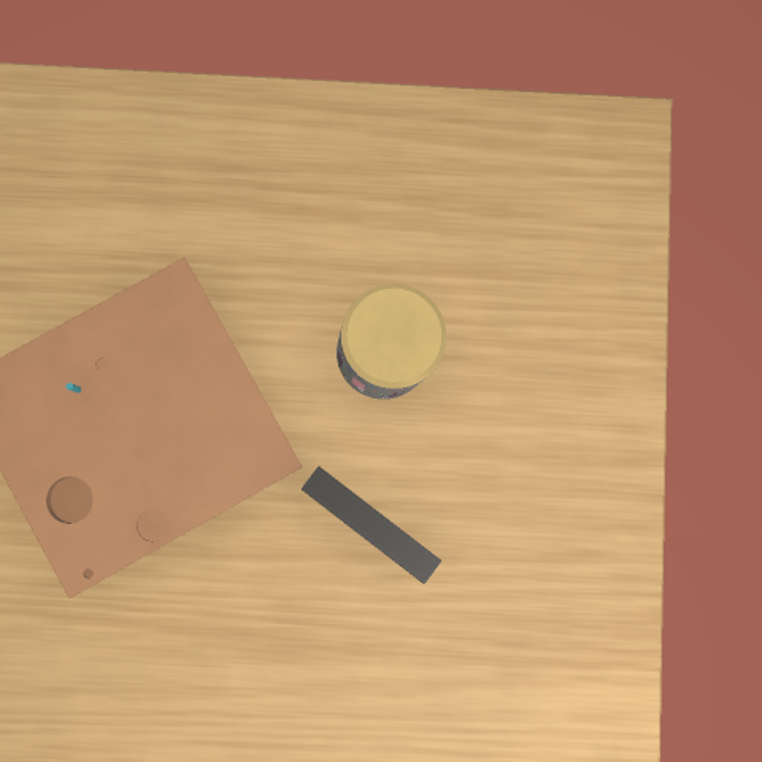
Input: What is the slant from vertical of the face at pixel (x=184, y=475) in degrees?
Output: 90
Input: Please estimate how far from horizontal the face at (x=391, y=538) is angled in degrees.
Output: 0
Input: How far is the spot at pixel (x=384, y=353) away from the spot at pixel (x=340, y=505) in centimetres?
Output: 11.3
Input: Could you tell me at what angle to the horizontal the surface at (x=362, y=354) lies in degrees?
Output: 1
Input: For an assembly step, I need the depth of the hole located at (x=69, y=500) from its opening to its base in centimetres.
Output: 1.5
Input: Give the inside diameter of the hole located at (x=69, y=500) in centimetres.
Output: 3.6
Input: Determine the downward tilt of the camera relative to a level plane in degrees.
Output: 83
